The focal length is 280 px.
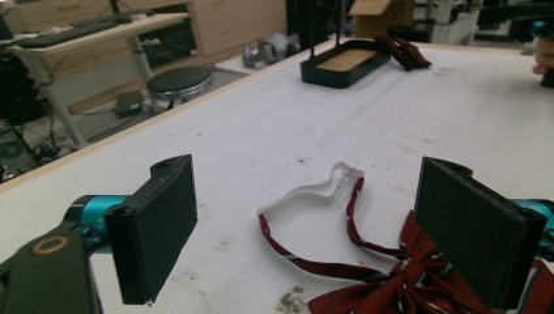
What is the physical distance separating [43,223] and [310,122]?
0.313 meters

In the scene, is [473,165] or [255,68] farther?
[255,68]

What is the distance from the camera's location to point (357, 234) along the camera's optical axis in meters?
0.215

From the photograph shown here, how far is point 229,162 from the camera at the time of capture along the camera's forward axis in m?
0.326

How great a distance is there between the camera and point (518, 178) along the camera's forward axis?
25.9 cm

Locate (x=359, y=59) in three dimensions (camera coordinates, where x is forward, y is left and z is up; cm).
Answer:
(56.0, -16.4, 19.3)

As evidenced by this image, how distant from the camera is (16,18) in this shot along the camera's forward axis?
1791 mm

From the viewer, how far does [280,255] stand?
8.48 inches

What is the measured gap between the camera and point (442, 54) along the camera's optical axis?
56.3 cm

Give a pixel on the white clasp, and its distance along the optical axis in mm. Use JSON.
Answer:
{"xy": [314, 192], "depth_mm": 253}

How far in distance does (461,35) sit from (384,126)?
8.099 ft

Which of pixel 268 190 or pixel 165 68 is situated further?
pixel 165 68

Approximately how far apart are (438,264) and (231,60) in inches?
115.27

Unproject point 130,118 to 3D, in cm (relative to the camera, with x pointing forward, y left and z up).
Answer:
(199.5, 103.9, 27.2)

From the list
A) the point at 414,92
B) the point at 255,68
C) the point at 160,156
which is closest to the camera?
the point at 160,156

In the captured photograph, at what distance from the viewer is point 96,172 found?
0.337 metres

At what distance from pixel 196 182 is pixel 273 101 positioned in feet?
0.681

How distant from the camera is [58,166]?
0.376 meters
